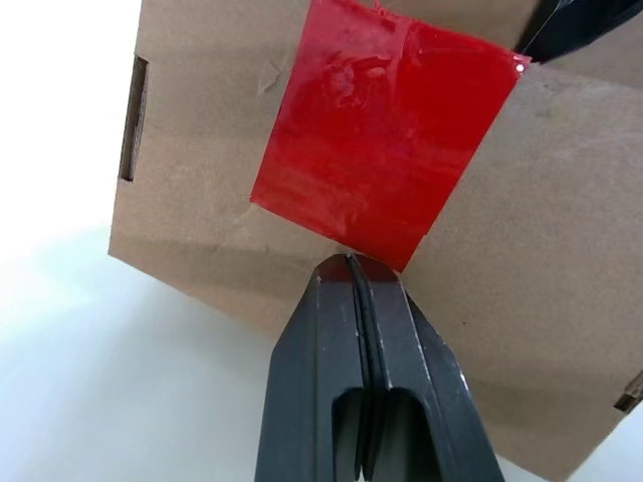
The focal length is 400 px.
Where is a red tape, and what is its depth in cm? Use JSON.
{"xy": [394, 99], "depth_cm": 8.5}
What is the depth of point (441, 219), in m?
0.091
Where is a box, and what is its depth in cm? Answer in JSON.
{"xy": [525, 270], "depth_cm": 9.0}
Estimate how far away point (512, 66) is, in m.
0.079
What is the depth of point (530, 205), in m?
0.086
